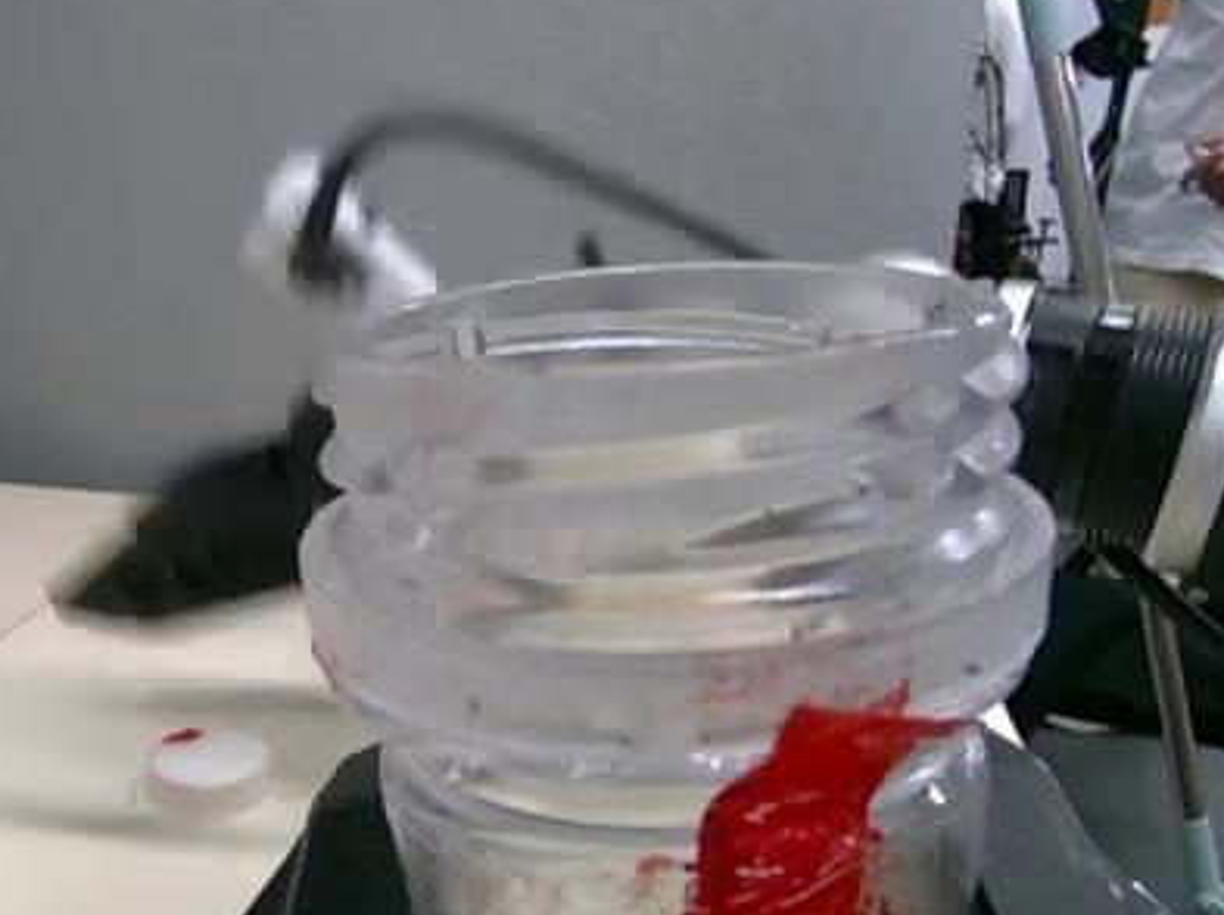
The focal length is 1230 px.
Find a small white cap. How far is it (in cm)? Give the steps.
Position in the image: (200, 770)
Edges: (147, 771), (266, 771)
Apparent size = 266 - 147 = 119 px
Actual size ≈ 3.6 cm
Depth = focal length * actual size / apparent size = 1230 * 3.6 / 119 = 37.2 cm
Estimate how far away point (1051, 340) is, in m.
0.28
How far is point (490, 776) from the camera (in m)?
0.06
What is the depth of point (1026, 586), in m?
0.06
